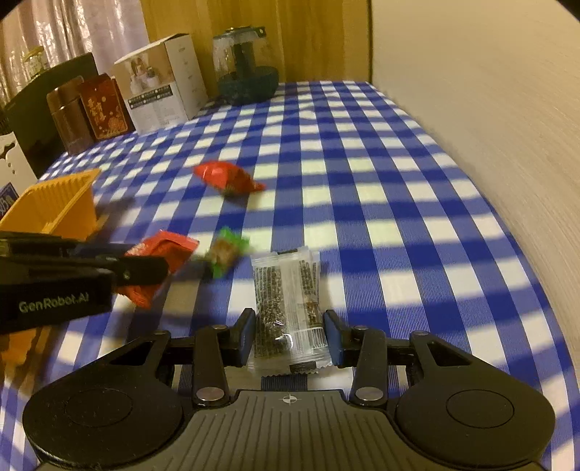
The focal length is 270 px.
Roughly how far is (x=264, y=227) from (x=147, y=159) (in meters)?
0.286

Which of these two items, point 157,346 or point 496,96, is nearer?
point 157,346

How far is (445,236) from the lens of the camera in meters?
0.208

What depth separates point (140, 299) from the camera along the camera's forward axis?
15.6cm

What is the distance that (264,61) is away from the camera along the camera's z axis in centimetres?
42.5

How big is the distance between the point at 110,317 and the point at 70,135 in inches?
23.07

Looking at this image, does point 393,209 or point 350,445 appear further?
point 393,209

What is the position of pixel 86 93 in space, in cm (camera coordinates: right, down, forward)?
(-46.3, -36.1, 41.0)

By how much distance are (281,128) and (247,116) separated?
102mm

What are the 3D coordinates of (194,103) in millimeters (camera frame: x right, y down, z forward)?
(-198, -312, 486)

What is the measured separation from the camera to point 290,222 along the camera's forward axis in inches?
9.45

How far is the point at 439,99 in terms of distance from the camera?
0.290m

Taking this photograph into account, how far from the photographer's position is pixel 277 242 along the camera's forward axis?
22.6 centimetres

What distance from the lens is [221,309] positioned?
7.38 inches

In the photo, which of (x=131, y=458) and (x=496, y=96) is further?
(x=496, y=96)

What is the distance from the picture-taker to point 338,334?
3.95 inches

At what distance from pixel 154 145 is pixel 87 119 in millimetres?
298

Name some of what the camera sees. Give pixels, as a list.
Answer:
- clear seed packet (286,301)
- yellow bin (54,203)
